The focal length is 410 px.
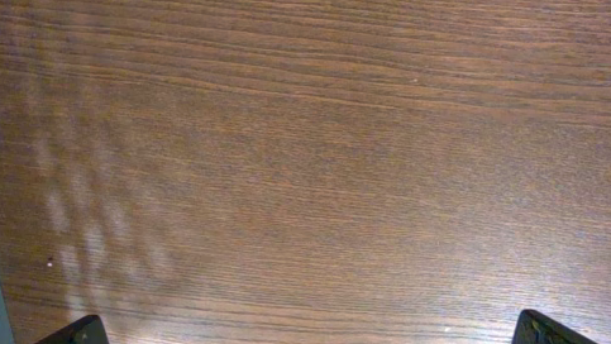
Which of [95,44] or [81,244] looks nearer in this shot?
[95,44]

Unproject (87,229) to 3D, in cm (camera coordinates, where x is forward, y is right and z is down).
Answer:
(28.0, -14.8, 3.9)

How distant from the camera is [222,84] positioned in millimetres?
250

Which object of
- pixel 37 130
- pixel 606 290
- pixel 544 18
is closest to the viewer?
pixel 544 18

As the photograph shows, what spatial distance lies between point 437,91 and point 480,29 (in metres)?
0.039

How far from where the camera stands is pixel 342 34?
23.5cm

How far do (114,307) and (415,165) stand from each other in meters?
0.230

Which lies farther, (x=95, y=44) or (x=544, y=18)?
(x=95, y=44)

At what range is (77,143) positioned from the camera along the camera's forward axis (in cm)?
26.9

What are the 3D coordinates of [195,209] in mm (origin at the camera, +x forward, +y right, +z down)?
(267, -71, 24)

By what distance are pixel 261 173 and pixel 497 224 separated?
0.483ft

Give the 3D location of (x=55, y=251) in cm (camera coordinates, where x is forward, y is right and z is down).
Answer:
(28.7, -17.5, 5.6)

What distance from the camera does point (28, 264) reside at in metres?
0.292

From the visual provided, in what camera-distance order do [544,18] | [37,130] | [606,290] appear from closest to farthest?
[544,18], [606,290], [37,130]

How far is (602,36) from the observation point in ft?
0.713

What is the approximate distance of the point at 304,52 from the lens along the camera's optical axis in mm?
240

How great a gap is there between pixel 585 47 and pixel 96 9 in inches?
11.00

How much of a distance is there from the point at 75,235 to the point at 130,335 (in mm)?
82

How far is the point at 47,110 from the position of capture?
0.878 feet

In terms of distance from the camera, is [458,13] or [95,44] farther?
[95,44]

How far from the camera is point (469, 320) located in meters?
0.257

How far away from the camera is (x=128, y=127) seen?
26.3cm

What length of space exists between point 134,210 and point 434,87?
0.670 feet
